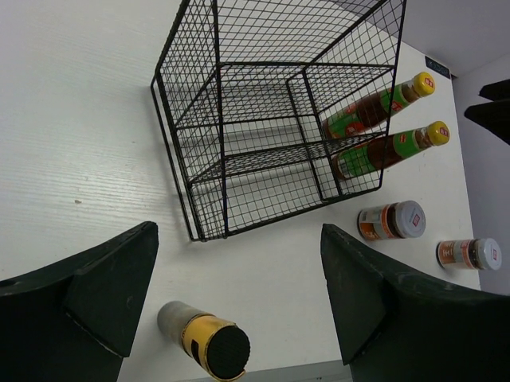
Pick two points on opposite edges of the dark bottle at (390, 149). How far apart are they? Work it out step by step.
Physical span ~ 18.6 cm
Edge pixels: (334, 171), (447, 127)
Span in the image = sqrt((447 - 334)**2 + (171 - 127)**2) = 121 px
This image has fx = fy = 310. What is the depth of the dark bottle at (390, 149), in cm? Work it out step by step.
Distance = focal length * physical span / span in the image = 310 * 18.6 / 121 = 47.7 cm
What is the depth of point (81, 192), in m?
0.37
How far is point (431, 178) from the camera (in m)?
0.71
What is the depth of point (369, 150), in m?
0.50
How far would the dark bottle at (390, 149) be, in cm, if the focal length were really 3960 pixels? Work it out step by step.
Distance = focal length * physical span / span in the image = 3960 * 18.6 / 121 = 608.7 cm
